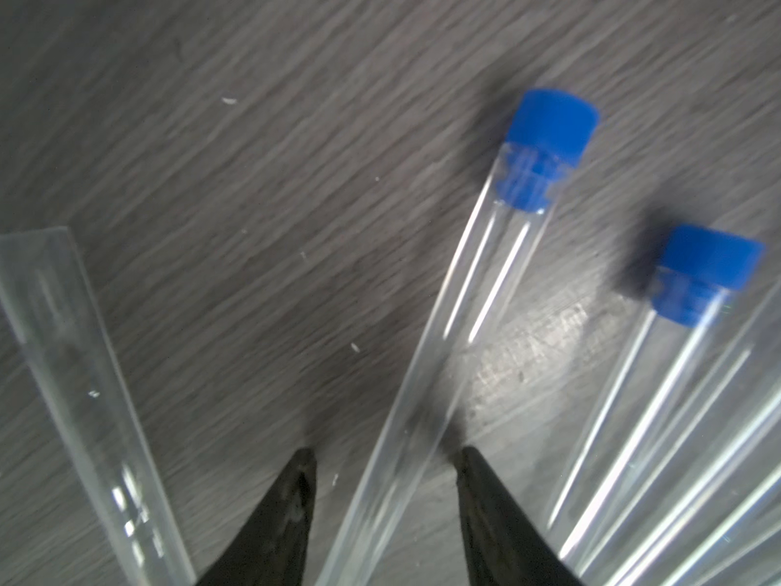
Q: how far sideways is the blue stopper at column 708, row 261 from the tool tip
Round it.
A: right: 7cm
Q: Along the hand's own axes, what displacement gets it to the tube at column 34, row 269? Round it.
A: left: 9cm, up: 5cm, forward: 1cm
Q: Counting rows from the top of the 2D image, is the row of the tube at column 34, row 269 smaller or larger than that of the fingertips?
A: smaller
